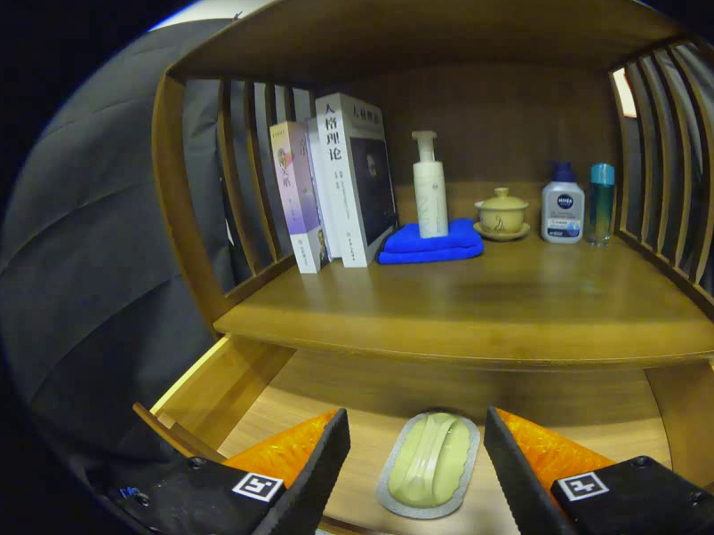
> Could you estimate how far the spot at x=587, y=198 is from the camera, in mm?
330 mm.
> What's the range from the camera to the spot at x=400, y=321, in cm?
Close to 24.6 cm.
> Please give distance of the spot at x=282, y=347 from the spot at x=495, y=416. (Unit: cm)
Somewhere around 32.8 cm.
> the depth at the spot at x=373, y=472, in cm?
20.2 cm.
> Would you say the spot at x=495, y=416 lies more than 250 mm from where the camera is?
no
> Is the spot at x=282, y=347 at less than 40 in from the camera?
yes
